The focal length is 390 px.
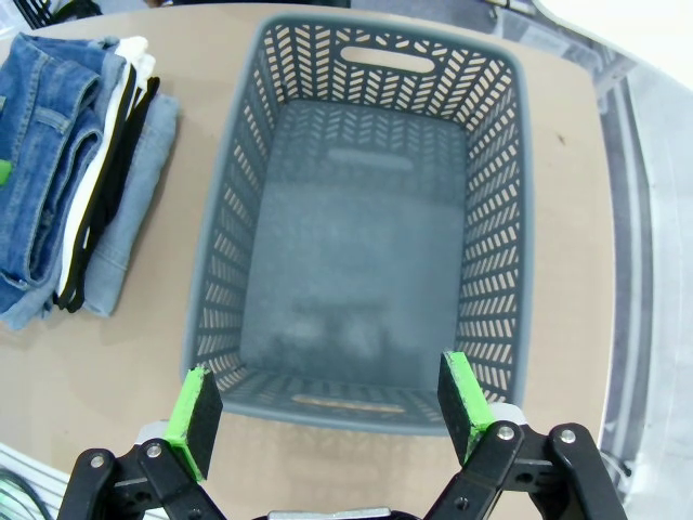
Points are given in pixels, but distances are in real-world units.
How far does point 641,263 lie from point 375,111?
5.175 ft

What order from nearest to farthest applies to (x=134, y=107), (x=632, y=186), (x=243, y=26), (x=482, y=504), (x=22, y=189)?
1. (x=482, y=504)
2. (x=22, y=189)
3. (x=134, y=107)
4. (x=243, y=26)
5. (x=632, y=186)

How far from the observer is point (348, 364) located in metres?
0.35

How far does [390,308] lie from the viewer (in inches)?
14.29

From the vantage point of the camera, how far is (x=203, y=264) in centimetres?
23.9

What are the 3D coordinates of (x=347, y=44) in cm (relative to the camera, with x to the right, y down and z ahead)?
(0.1, -19.4, 30.3)

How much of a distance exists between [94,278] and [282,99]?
0.26 metres

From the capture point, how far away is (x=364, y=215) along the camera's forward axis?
0.38 m

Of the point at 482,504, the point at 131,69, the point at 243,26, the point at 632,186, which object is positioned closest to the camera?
the point at 482,504

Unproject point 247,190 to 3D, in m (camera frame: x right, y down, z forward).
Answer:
(-0.082, -0.066, 0.319)

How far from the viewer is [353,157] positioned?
38.4 centimetres

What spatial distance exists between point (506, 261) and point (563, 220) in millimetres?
175

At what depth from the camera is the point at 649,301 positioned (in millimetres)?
1288

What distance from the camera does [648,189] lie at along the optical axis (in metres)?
1.37

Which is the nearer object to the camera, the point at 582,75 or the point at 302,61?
the point at 302,61

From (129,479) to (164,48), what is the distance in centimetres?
49.2

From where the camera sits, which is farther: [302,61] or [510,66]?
[302,61]

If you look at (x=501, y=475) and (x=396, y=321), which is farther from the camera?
(x=396, y=321)

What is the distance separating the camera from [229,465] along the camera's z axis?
1.100 feet

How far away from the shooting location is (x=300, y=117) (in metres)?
0.39

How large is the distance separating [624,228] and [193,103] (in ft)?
5.51

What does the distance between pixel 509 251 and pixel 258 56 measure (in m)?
0.25

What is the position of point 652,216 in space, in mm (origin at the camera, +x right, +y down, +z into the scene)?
(1342, -233, 1339)
